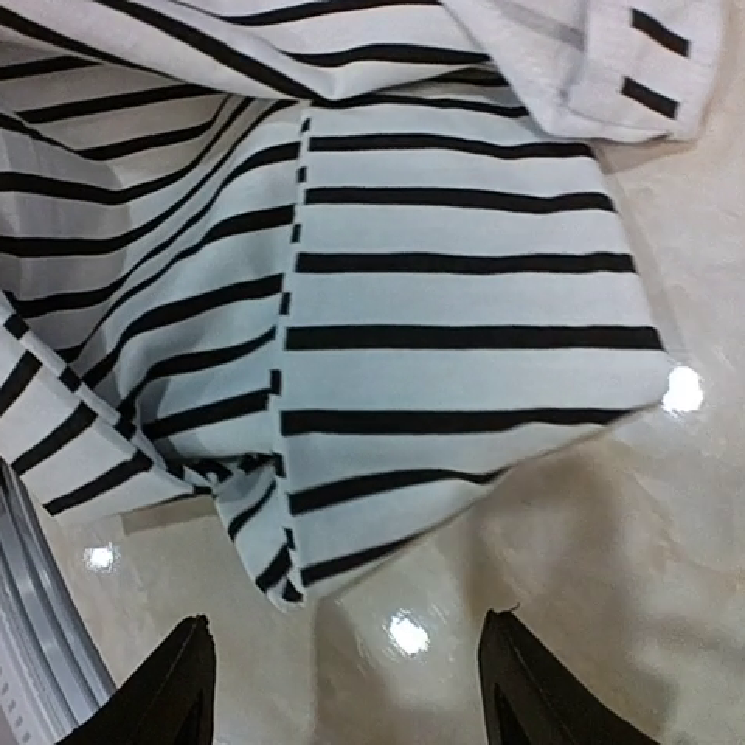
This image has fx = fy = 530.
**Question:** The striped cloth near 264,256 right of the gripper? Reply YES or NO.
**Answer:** NO.

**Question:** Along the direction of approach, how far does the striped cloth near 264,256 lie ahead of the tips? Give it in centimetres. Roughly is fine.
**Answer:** 7 centimetres.

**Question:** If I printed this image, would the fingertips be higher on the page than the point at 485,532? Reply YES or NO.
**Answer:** NO.

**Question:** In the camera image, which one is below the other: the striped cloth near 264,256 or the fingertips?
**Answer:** The fingertips.

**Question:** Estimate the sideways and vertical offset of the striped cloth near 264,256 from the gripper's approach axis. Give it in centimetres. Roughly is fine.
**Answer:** 2 centimetres to the left and 6 centimetres up.

